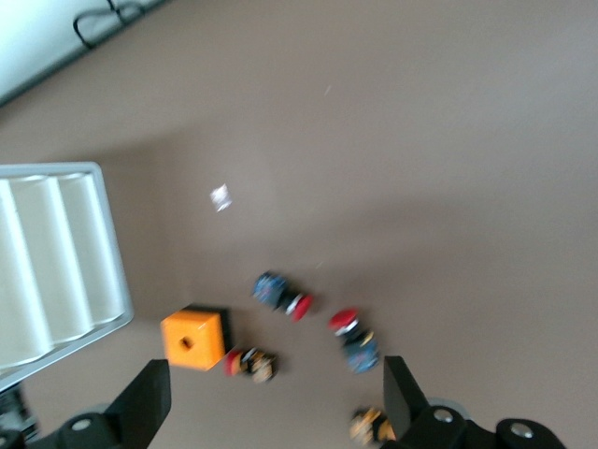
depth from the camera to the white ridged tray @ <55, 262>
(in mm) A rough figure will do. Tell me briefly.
Close to 549 millimetres.
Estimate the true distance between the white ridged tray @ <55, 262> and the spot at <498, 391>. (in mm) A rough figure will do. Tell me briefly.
Close to 645 millimetres.
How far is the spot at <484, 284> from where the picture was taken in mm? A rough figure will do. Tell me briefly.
Maybe 423 millimetres.
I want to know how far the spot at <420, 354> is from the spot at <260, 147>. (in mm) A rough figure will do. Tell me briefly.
I get 347 millimetres.
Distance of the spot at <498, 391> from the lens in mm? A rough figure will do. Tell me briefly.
440 millimetres, roughly.
